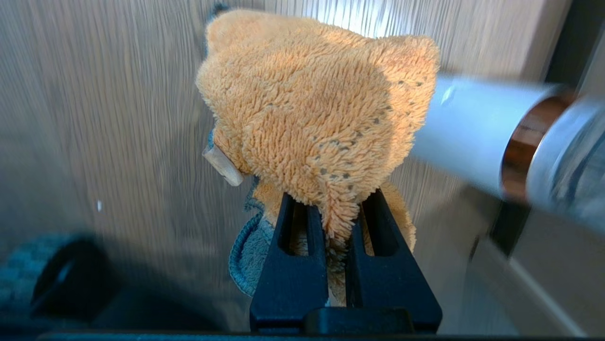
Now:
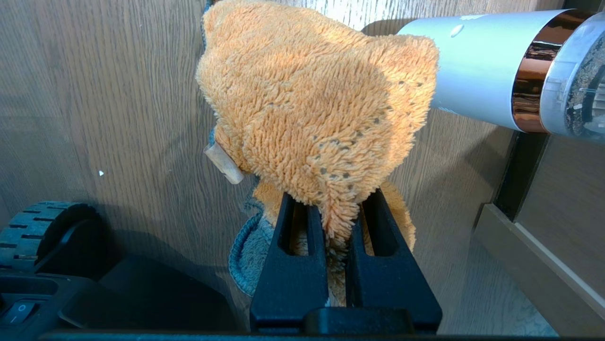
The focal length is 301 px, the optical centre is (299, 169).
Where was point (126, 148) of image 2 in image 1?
[125, 182]
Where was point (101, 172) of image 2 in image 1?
[100, 205]
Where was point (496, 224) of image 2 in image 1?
[492, 259]
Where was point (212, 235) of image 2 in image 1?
[210, 266]
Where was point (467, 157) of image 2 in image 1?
[462, 193]
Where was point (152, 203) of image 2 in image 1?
[150, 235]
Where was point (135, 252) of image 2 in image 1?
[132, 282]
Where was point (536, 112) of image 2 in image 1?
[524, 187]
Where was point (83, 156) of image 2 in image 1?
[82, 190]
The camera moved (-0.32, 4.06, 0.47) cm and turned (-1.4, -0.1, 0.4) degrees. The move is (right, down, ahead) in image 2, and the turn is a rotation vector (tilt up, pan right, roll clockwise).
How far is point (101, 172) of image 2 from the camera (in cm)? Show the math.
Match in image 1: (100, 205)
Lens distortion: small
With the camera's turn undone = (100, 205) rotated by (1.4, 0.1, -0.4) degrees = (102, 199)
Disparity in y = 199 − 172 = 27 px
Pixels from centre = 199 − 169 = 30 px
Depth = (focal length × move down − pixels from centre × move ahead) ÷ disparity = (301 × 4.06 − 30 × 0.47) ÷ 27 = (1222.06 − 14.1) ÷ 27 = 1207.96 ÷ 27 = 44.7 cm
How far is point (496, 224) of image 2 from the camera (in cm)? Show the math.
Match in image 1: (492, 259)
Lens distortion: too large to triangulate
Estimated depth ≈ 44.0 cm
